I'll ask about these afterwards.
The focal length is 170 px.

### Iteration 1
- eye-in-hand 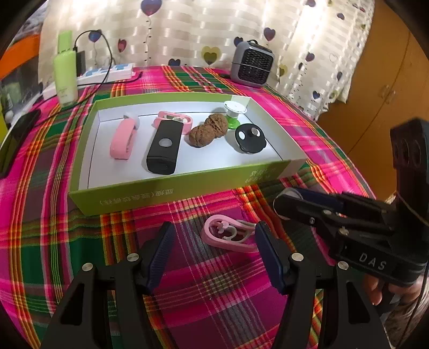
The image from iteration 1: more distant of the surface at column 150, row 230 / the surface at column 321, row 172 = The surface at column 321, row 172
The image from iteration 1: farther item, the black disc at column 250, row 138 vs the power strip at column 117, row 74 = The power strip

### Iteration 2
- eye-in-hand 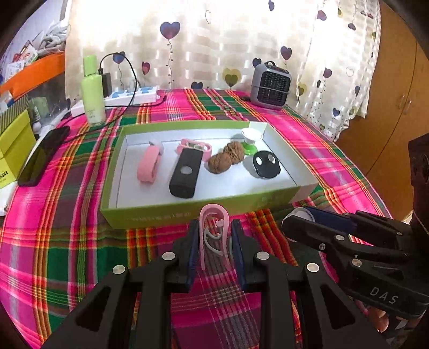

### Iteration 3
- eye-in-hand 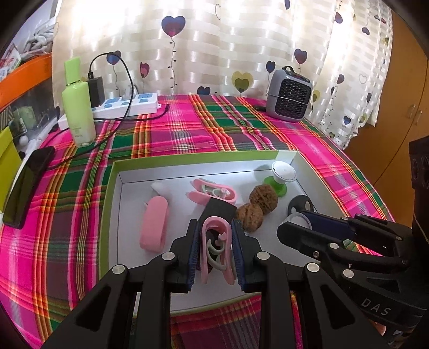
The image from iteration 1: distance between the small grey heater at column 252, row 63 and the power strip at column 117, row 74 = 13in

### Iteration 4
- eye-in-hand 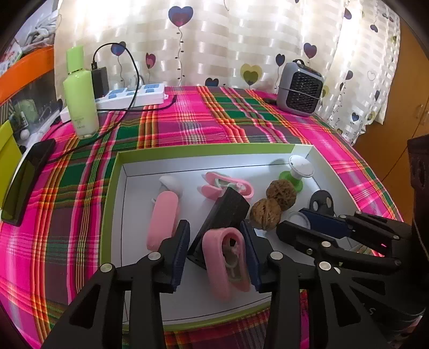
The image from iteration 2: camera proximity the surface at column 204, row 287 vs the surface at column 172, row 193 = The surface at column 204, row 287
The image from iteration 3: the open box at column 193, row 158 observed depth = 7in
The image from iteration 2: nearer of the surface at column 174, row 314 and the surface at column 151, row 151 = The surface at column 174, row 314
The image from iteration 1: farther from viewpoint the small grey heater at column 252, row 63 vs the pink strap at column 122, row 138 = The small grey heater
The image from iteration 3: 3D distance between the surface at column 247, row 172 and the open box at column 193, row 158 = 3in
